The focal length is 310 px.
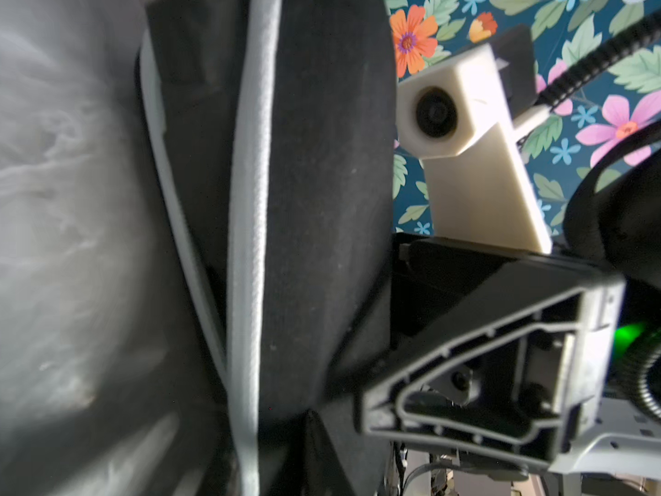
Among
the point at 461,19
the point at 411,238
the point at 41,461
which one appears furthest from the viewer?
the point at 461,19

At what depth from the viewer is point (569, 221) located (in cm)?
14.9

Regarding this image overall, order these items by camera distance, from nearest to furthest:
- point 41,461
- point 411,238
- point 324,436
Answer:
point 41,461 < point 324,436 < point 411,238

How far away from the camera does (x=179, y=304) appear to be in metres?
0.090

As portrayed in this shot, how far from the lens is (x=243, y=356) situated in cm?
6.6

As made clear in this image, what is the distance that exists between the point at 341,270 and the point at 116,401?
2.56 inches

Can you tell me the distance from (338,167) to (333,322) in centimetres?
3.9

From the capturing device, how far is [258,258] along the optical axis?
2.39 inches

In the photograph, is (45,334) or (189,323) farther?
(189,323)

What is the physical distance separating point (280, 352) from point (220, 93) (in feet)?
0.181

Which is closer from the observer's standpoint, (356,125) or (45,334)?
(45,334)

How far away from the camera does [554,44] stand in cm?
51.1

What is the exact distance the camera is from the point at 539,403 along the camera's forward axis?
0.324 feet

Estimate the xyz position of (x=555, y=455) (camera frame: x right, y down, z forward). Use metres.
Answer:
(0.062, 0.055, 0.097)

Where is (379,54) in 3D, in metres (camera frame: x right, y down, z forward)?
(0.011, -0.044, 0.080)

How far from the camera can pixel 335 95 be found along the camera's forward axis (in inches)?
2.70

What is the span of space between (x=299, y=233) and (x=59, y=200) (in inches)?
2.08

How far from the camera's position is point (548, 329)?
9.3 centimetres

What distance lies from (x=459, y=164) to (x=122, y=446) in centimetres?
14.8

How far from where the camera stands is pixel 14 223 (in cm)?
5.0

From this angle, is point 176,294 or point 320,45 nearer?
point 320,45

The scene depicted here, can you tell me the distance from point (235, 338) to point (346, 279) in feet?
0.114

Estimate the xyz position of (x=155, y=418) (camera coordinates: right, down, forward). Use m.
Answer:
(-0.050, 0.046, 0.079)
